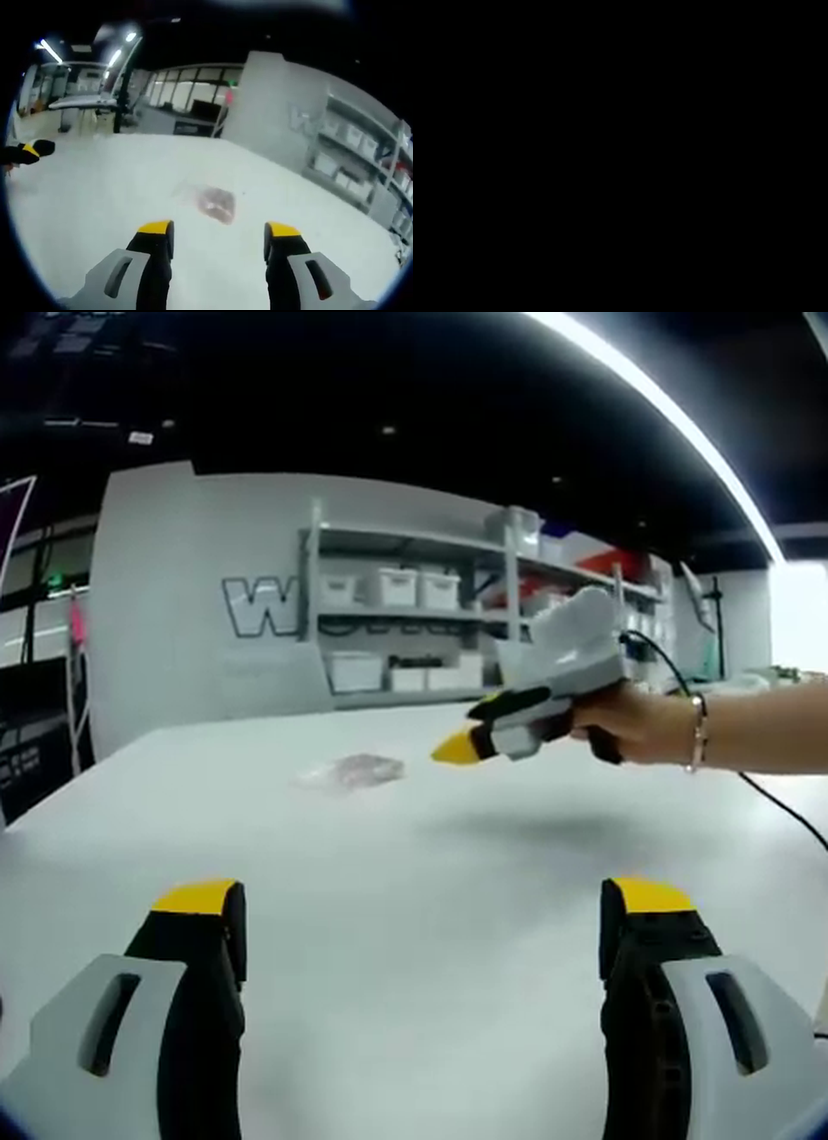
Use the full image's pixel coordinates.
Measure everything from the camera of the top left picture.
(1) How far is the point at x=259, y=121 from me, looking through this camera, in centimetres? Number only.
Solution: 254
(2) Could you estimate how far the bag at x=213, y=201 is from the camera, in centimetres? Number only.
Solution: 26
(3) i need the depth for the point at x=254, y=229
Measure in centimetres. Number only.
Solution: 23
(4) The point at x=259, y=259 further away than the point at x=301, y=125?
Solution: No.
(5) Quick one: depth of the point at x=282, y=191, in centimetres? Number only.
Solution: 44
